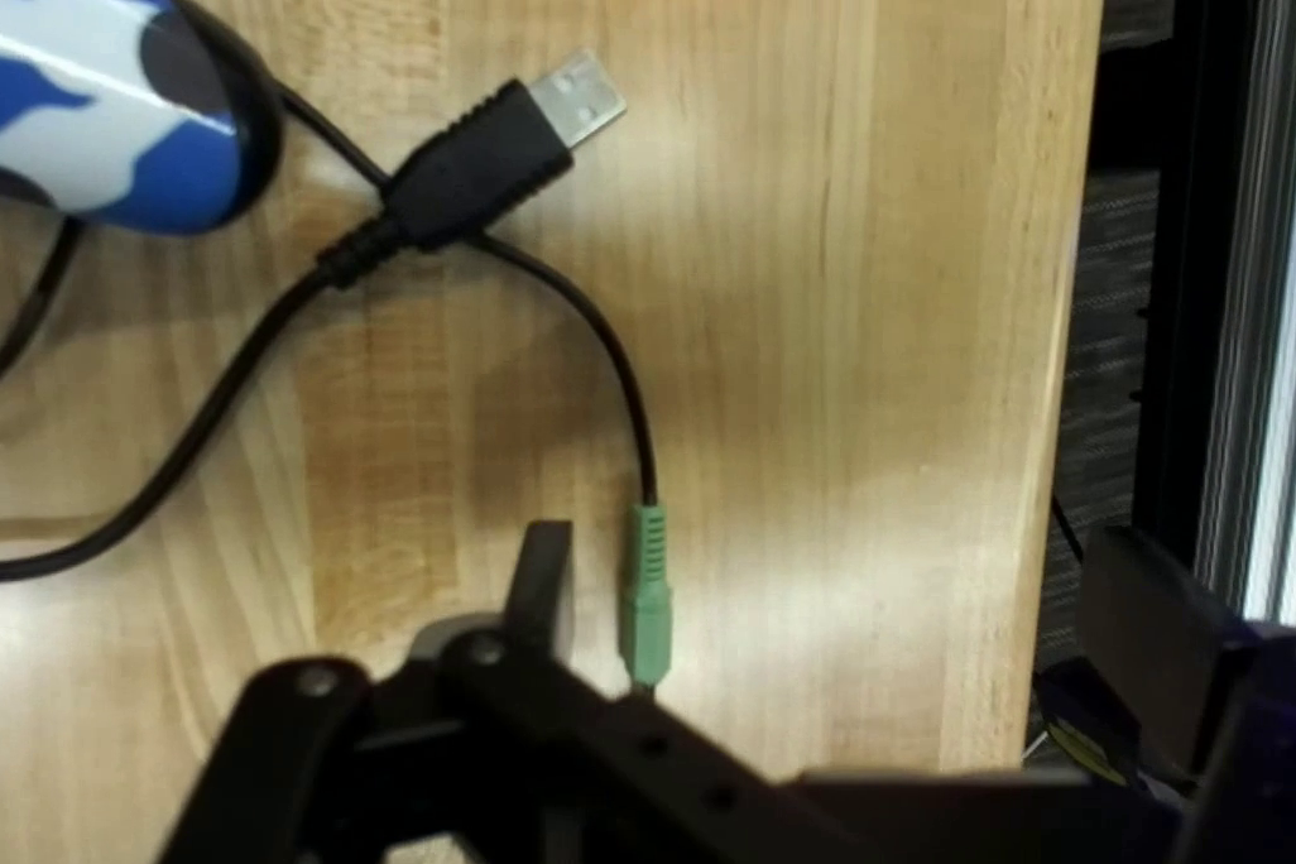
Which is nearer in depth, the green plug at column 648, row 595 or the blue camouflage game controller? The blue camouflage game controller
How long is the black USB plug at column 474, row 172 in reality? 58 mm
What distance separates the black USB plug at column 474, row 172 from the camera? 152 mm
